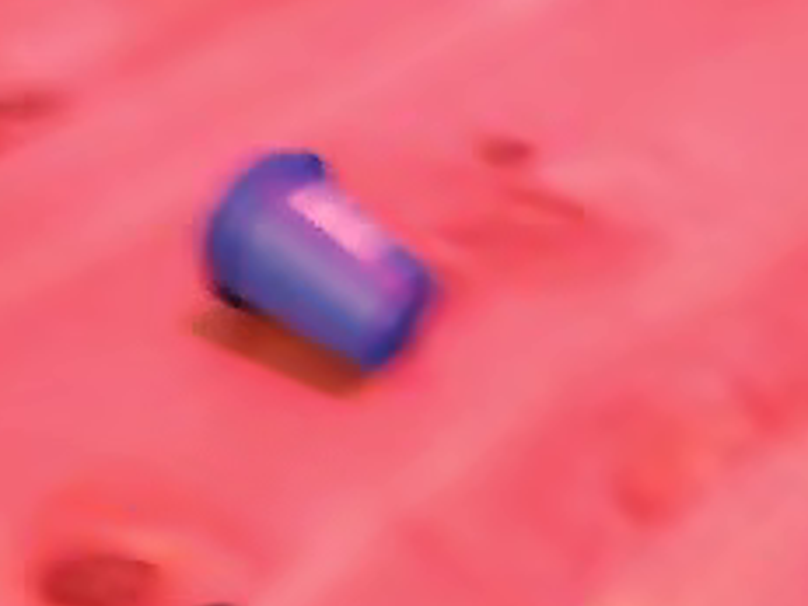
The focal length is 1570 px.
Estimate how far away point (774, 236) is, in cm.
36.8
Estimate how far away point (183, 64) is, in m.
0.402
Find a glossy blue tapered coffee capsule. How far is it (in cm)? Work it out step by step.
Location: (292, 253)
Endpoints: (218, 202), (424, 305)
Size in pixels = sqrt((424 - 218)^2 + (305 - 202)^2) = 230 px
Real size ≈ 4.6 cm
Depth = focal length * real size / size in pixels = 1570 * 4.6 / 230 = 31.4 cm
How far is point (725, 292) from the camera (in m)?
0.351
